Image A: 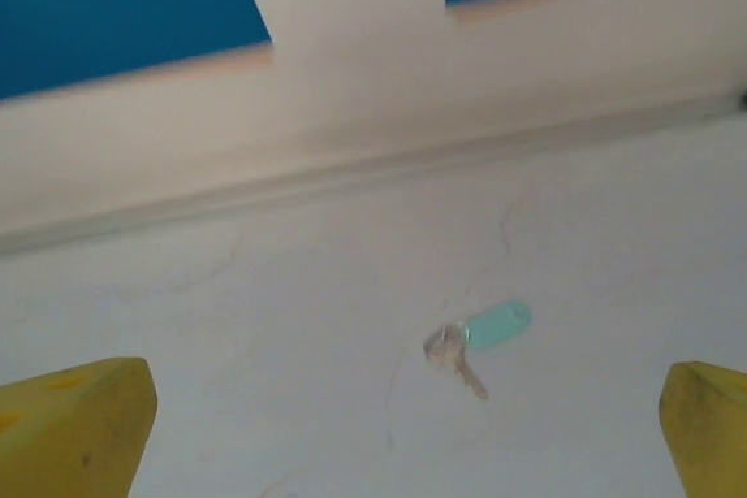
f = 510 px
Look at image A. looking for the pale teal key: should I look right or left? right
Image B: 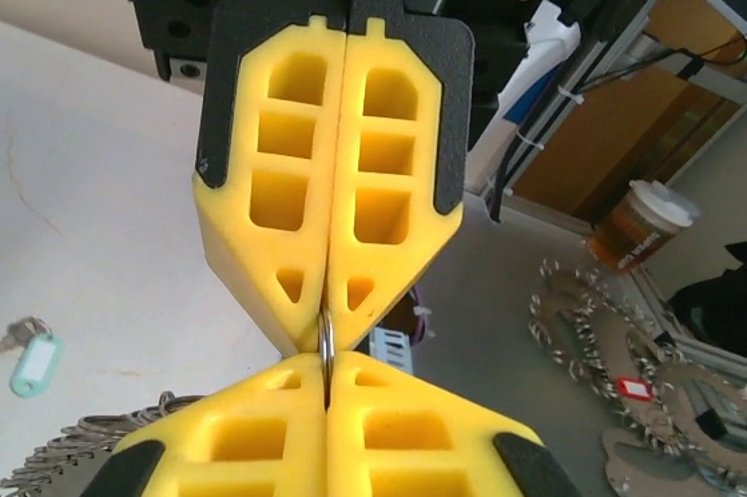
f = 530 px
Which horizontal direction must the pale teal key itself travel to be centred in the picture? right
